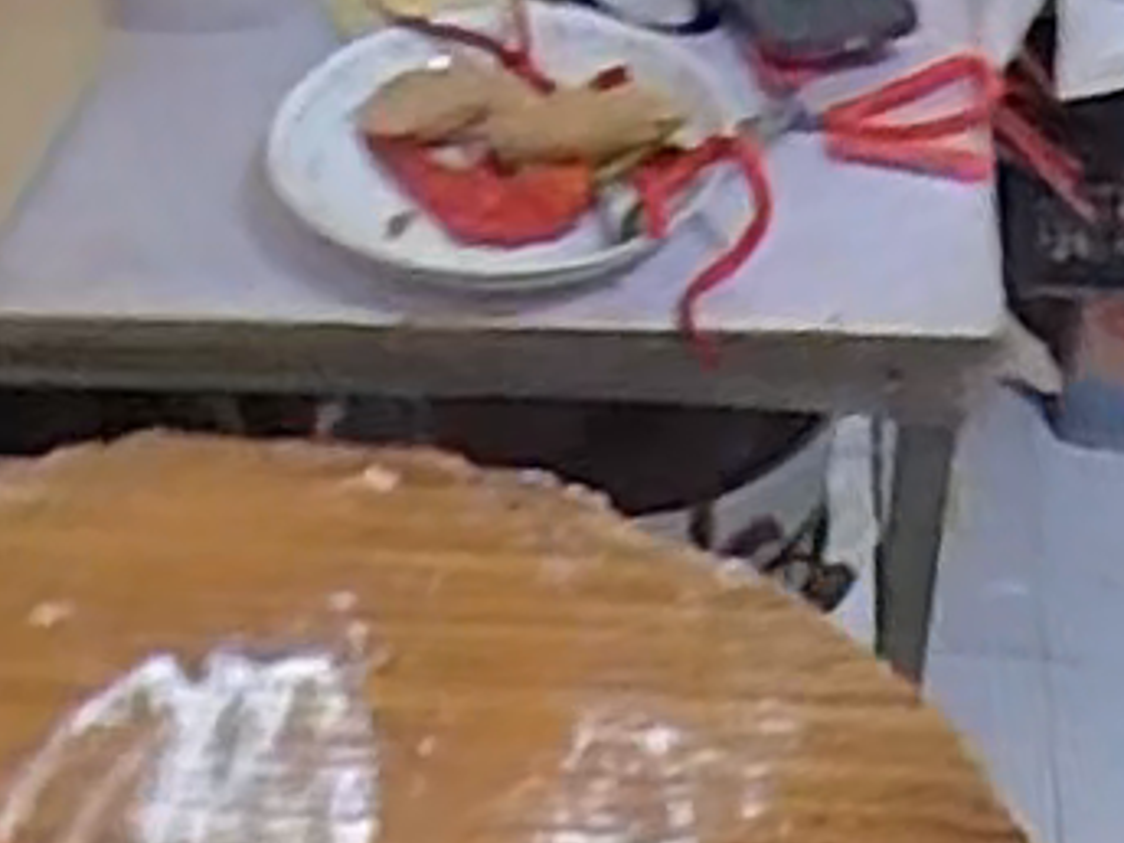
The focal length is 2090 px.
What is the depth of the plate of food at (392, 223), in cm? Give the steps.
Endpoints: (268, 190), (745, 112)
Real span ~ 21.2 cm
Apparent span = sqrt((745 - 268)**2 + (190 - 112)**2) = 483 px
Distance = focal length * real span / apparent span = 2090 * 21.2 / 483 = 91.7 cm
